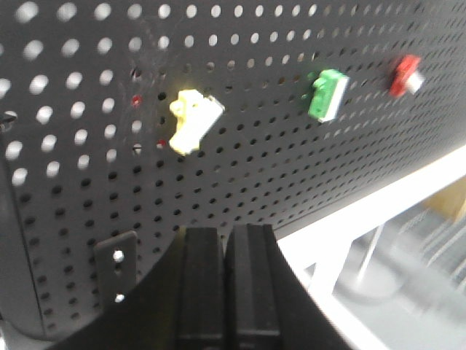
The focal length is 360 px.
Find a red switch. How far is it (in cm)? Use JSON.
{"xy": [408, 79], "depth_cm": 35.5}
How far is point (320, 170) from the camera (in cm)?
36.4
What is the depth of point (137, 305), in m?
0.072
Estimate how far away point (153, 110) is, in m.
0.215
